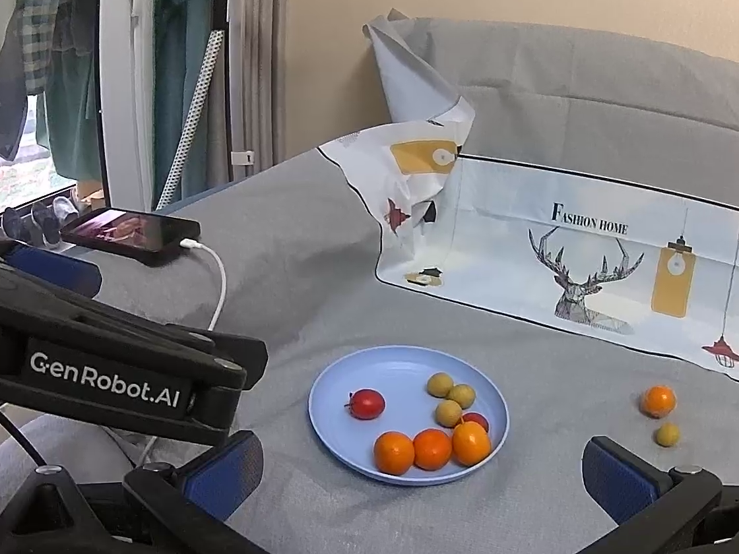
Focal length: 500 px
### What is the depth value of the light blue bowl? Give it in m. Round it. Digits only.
0.54

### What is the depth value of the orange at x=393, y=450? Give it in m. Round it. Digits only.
0.41

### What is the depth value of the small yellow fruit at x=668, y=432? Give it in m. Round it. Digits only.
0.47

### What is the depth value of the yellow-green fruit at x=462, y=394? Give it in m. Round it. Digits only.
0.51

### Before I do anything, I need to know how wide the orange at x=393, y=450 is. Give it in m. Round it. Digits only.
0.03

